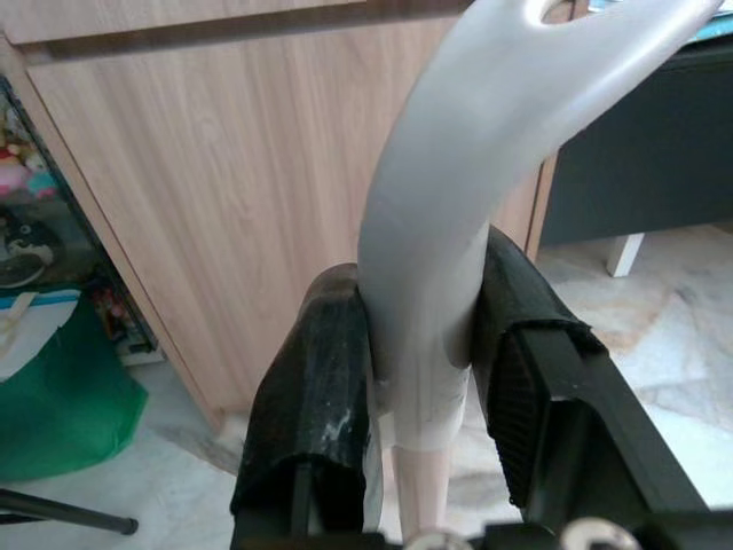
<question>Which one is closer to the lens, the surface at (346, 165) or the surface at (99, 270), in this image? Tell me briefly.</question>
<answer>the surface at (346, 165)</answer>
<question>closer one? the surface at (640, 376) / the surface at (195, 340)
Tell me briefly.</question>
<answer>That's the surface at (195, 340).</answer>
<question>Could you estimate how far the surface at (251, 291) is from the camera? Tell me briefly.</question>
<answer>The surface at (251, 291) sits about 65.5cm away.</answer>
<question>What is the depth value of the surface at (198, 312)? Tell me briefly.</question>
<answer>Estimated at 66.5cm.</answer>
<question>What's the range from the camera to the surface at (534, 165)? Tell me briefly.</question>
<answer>The camera is 7.1cm from the surface at (534, 165).</answer>
